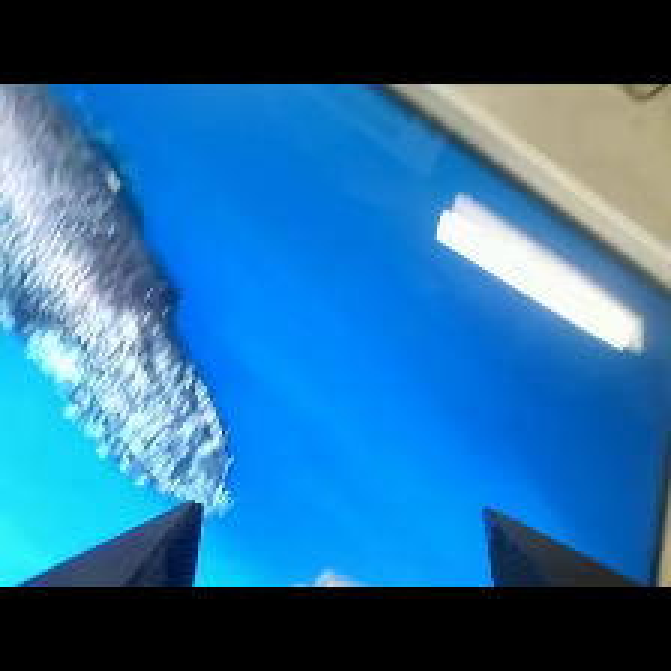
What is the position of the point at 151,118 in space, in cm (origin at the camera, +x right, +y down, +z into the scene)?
(-14.9, -27.2, 73.2)

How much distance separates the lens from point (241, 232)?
0.736 meters

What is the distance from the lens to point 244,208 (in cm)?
74.8

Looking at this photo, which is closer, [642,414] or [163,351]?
[163,351]

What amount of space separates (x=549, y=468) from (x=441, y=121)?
0.481 m

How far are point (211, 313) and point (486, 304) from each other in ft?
1.220

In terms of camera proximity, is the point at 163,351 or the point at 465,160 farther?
the point at 465,160

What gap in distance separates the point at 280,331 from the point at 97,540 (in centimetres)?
27.9

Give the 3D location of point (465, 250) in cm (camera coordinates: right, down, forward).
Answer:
(22.3, -15.9, 88.0)

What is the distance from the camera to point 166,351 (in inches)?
25.71

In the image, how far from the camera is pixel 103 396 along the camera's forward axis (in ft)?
2.016

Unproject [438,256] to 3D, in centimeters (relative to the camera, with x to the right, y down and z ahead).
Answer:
(18.3, -14.7, 85.6)

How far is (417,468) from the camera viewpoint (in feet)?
2.435

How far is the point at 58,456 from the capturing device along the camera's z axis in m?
0.582

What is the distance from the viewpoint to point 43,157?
65.5cm

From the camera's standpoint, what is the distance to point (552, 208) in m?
0.985

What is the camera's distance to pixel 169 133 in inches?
28.97

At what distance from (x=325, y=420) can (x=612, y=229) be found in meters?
0.591

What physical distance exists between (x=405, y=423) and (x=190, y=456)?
0.251m

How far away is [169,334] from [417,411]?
291 millimetres
